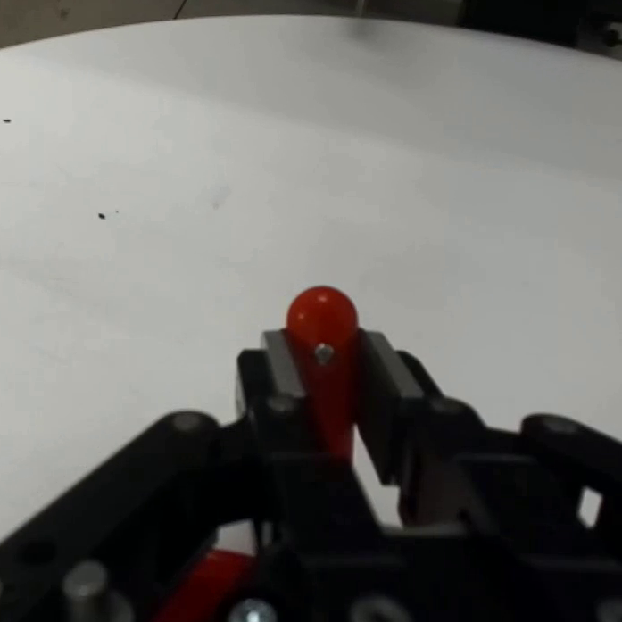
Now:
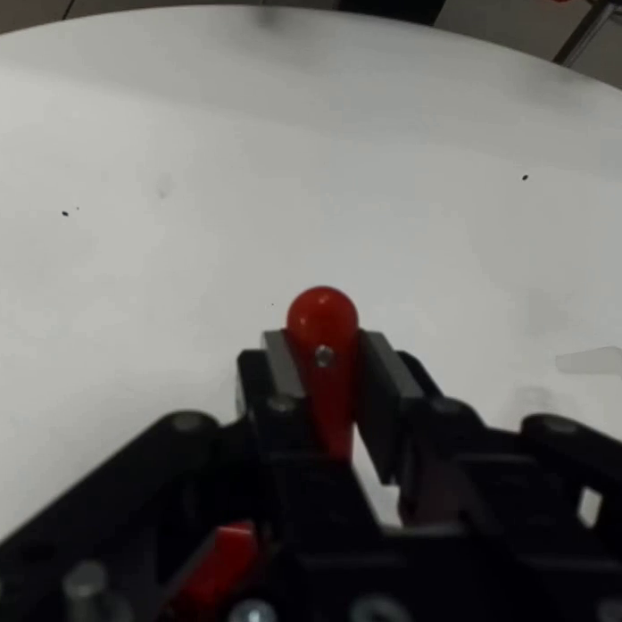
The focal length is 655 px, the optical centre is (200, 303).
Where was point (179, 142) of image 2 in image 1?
[249, 150]
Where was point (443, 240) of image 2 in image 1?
[575, 286]
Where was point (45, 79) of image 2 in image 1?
[109, 79]
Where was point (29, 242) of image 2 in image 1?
[60, 243]
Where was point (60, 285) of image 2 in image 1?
[85, 293]
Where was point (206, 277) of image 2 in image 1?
[261, 301]
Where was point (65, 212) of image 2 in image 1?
[103, 215]
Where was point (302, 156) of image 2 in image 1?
[394, 175]
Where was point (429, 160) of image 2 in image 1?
[558, 191]
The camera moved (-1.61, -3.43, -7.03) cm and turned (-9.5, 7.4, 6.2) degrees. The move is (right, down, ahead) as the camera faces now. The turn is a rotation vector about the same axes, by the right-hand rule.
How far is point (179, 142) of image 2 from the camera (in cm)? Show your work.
Same point in image 1: (249, 150)
Lens distortion: small
Corrected for the turn = (249, 150) rotated by (9.5, -7.4, -6.2) degrees = (141, 30)
Shift in y = 30 − 142 = -112 px
Pixels from centre = 30 − 303 = -273 px
Depth = (focal length × move down − pixels from centre × move ahead) / shift = (655 × (-3.43) − (-273) × (-7.03)) / (-112) = (-2246.65 − 1919.19) / (-112) = -4165.84 / (-112) = 37.2 cm
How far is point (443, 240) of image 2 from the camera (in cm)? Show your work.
Same point in image 1: (575, 286)
Lens distortion: small
Corrected for the turn = (575, 286) rotated by (9.5, -7.4, -6.2) degrees = (467, 146)
Shift in y = 146 − 240 = -94 px
Pixels from centre = 146 − 303 = -157 px
Depth = (focal length × move down − pixels from centre × move ahead) / shift = (655 × (-3.43) − (-157) × (-7.03)) / (-94) = (-2246.65 − 1103.71) / (-94) = -3350.36 / (-94) = 35.6 cm
